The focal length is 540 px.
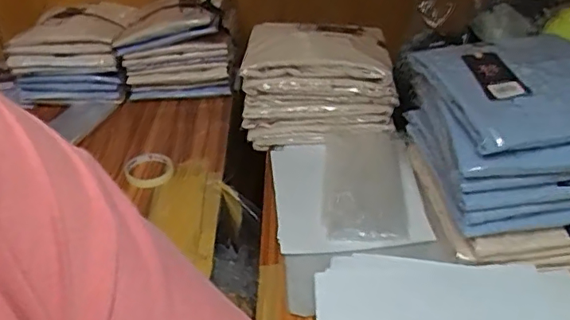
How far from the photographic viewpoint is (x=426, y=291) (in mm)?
616

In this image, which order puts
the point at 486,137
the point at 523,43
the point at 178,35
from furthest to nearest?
the point at 178,35
the point at 523,43
the point at 486,137

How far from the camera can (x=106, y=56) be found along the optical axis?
1.114 m

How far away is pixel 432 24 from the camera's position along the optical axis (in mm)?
893

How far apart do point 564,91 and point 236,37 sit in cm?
83.1

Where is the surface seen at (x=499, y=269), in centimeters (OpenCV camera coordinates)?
(25.2, 12.8, 63.8)

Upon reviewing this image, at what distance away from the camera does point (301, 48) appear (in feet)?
3.041

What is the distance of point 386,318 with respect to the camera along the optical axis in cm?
59.9

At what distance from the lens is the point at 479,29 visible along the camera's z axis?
0.893m

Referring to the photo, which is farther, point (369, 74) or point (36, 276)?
point (369, 74)

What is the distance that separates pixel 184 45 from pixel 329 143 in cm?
36.7

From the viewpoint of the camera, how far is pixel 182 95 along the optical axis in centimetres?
114.2

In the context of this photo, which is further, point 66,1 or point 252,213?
point 66,1

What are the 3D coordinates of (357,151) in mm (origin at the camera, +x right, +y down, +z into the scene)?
(121, -14, 913)

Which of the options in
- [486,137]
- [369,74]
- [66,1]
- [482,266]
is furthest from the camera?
[66,1]

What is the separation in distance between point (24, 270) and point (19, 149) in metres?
0.041

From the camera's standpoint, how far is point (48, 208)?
0.185 meters

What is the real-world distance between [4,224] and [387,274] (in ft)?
1.728

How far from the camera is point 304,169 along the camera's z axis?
3.006 ft

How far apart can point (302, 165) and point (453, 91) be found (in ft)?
1.064

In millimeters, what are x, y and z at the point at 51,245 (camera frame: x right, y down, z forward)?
(-79, 29, 184)

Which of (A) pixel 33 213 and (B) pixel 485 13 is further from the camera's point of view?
(B) pixel 485 13

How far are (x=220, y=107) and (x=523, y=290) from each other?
2.376ft
